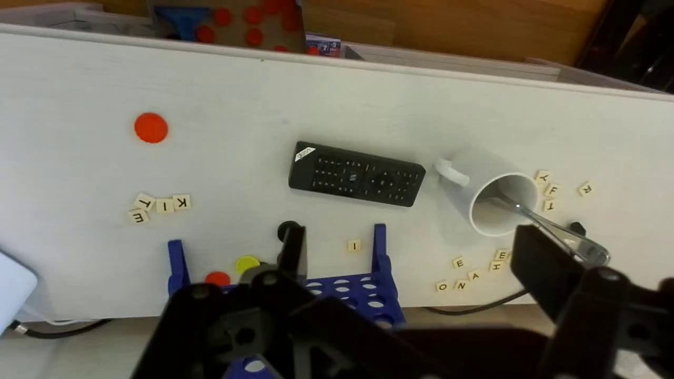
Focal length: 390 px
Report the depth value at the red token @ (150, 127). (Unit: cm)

I'd say 41.4 cm.

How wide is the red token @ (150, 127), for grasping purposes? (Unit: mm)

My estimate is 34 mm.

